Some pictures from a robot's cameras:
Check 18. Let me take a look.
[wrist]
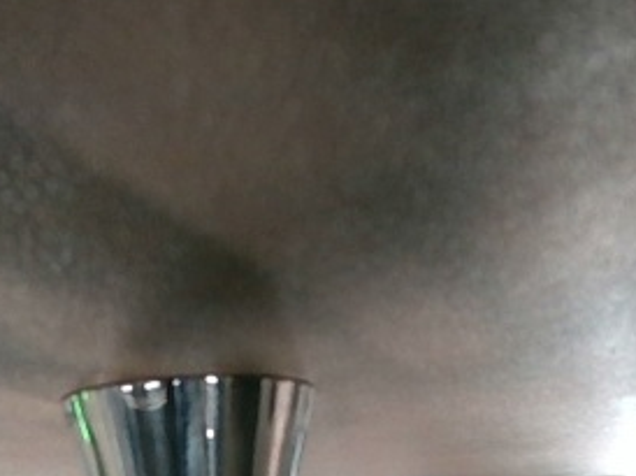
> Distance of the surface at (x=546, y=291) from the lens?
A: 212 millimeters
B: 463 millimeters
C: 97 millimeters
C: 97 millimeters
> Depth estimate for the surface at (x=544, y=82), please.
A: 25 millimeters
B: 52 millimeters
B: 52 millimeters
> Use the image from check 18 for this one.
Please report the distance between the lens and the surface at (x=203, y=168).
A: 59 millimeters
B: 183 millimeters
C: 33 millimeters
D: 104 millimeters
A: 59 millimeters
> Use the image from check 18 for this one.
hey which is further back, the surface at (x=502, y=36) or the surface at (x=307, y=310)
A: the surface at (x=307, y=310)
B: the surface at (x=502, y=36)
A: the surface at (x=307, y=310)
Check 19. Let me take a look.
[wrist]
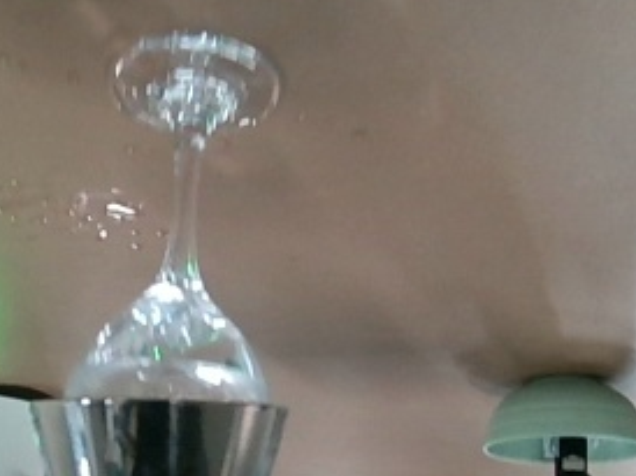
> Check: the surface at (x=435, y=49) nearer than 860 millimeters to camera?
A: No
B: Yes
B: Yes
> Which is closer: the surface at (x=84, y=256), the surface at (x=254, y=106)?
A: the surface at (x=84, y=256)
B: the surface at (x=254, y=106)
B: the surface at (x=254, y=106)
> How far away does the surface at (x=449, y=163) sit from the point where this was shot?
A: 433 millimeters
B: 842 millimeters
A: 433 millimeters
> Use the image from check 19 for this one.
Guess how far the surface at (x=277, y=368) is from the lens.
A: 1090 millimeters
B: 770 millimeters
B: 770 millimeters
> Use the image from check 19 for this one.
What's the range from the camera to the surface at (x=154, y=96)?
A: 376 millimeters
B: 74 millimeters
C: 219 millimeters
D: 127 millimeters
A: 376 millimeters
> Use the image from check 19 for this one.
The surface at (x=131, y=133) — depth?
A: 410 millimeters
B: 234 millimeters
A: 410 millimeters
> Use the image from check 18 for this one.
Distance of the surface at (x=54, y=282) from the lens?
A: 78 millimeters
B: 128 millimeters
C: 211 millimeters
A: 78 millimeters
